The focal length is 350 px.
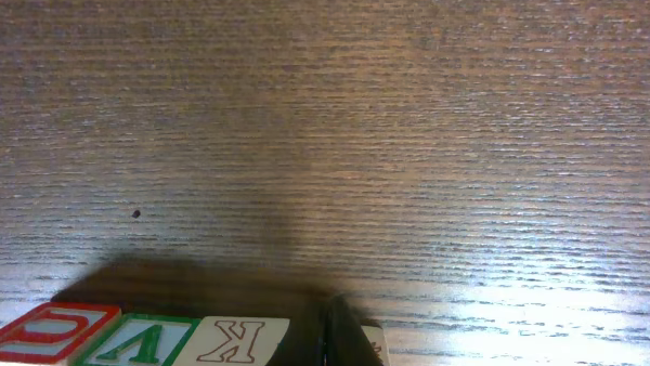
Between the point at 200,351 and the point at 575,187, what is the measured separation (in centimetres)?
12.5

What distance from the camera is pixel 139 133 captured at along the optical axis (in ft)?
0.375

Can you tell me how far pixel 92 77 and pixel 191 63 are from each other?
0.109 ft

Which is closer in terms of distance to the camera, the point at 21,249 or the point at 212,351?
the point at 212,351

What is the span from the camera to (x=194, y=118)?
0.368 feet

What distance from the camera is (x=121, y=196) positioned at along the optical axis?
0.119 m

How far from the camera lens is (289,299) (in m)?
0.122

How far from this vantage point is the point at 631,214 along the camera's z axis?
10.9 cm

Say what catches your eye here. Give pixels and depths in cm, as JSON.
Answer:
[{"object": "red-edged block", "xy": [46, 331], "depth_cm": 10.9}]

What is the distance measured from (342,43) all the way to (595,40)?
73mm

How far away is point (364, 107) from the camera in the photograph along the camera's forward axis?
109 mm

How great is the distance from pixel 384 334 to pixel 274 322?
0.038 m

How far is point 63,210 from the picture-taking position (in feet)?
0.397

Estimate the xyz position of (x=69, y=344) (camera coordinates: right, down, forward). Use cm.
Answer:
(-7.6, 4.9, 10.4)

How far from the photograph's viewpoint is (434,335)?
0.121 metres

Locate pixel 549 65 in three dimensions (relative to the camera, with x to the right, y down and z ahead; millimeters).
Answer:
(66, -35, 103)
